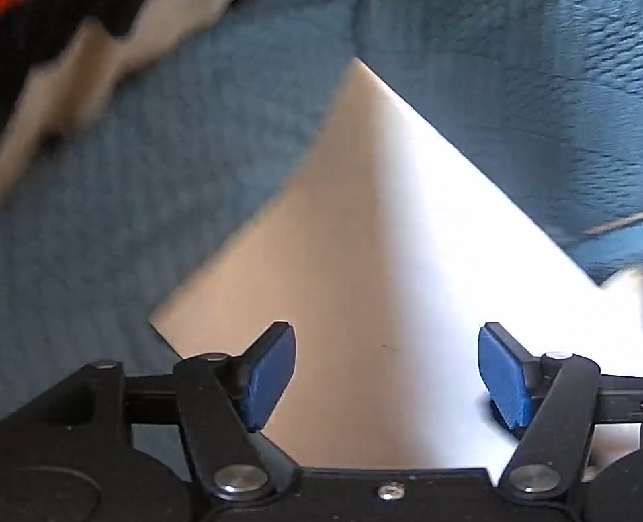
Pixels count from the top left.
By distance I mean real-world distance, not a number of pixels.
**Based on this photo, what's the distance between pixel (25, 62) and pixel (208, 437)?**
0.129 meters.

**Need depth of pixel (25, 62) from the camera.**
0.128 meters.

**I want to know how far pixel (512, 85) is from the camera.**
0.354 meters.

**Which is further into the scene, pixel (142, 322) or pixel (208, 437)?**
Pixel (142, 322).

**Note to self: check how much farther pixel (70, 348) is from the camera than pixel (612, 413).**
0.124 meters.

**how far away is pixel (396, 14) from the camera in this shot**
0.334 meters.

